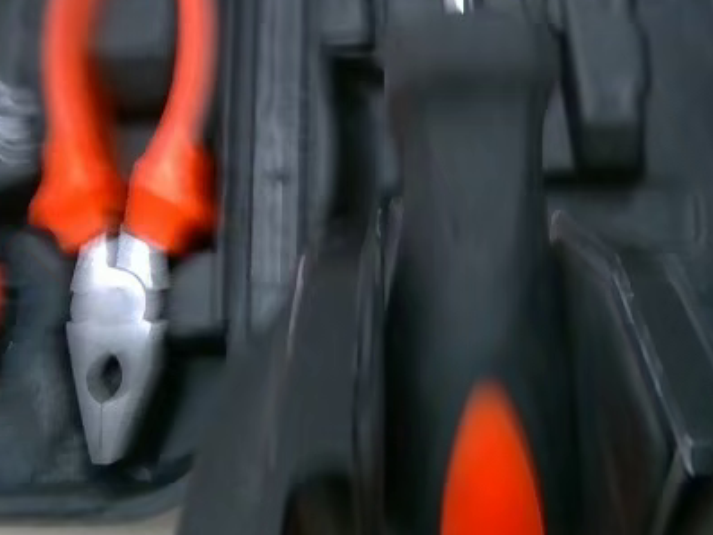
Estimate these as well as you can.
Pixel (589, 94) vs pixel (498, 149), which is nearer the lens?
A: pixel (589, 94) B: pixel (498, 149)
B: pixel (498, 149)
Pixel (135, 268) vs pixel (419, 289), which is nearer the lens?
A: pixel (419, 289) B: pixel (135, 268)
A: pixel (419, 289)
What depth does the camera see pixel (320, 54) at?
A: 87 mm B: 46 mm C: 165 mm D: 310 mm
C: 165 mm
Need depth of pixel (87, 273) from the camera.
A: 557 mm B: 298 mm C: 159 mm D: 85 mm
C: 159 mm
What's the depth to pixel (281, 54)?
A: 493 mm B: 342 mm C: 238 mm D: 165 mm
D: 165 mm
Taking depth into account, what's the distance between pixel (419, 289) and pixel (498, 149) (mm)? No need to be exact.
20 mm
